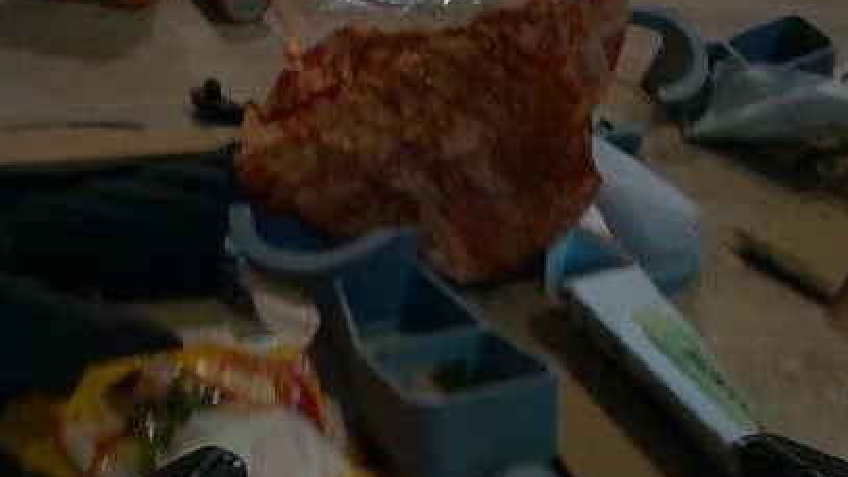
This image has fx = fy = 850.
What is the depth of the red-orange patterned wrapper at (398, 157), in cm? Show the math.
Actual size: about 12.8 cm
Edges: (249, 192), (596, 111)
Size in the image = sqrt((596 - 249)^2 + (192 - 111)^2) = 356 px
Depth = focal length * actual size / size in the image = 850 * 12.8 / 356 = 30.6 cm
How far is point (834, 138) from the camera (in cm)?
41.1
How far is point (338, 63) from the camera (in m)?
0.360
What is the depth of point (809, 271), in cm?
35.3
